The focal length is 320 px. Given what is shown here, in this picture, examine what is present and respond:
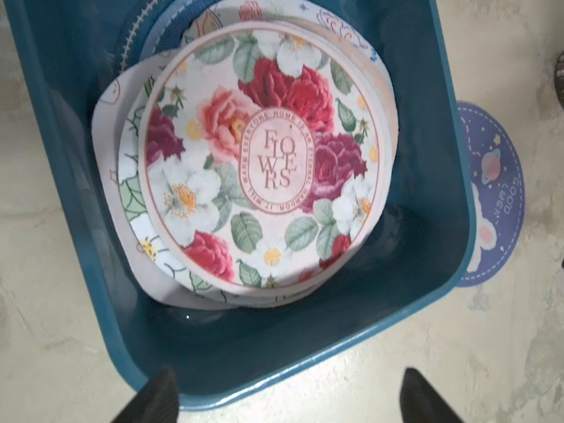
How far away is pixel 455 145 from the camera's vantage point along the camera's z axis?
22.3 cm

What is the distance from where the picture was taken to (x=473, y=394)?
1.005ft

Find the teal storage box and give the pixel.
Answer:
(65, 54)

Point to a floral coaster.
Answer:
[260, 152]

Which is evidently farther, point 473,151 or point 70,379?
point 473,151

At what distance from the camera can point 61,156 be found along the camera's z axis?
0.480 feet

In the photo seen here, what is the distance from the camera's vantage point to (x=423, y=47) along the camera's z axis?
9.27 inches

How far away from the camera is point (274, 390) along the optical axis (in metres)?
0.249

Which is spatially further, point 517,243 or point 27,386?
point 517,243

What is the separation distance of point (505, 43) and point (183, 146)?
0.356 metres

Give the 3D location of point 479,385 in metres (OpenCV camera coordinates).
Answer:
(0.201, 0.165, 0.309)

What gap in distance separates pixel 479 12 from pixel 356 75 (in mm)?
193

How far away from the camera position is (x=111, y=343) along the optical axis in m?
0.152

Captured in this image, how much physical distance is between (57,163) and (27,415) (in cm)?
15.8

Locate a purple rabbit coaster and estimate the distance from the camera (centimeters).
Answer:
(494, 191), 31.3 centimeters

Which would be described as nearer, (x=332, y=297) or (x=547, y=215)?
(x=332, y=297)

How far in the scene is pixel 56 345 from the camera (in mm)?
209

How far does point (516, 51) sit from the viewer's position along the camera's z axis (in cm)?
33.1

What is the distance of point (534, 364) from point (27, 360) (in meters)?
0.459

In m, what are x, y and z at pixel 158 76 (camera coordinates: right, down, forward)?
(-0.075, -0.078, 0.201)
